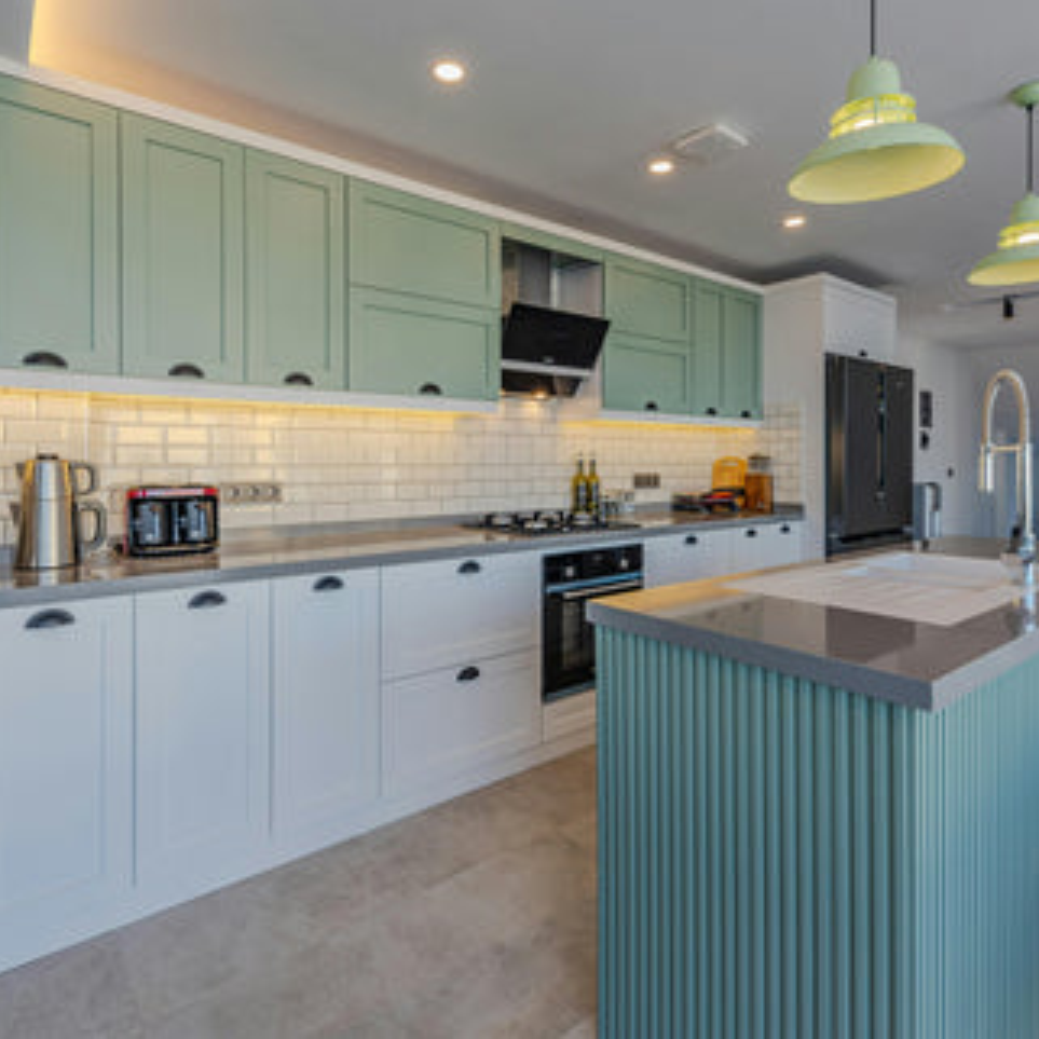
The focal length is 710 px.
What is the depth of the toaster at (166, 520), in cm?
239.8
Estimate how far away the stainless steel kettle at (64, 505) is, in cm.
209.0
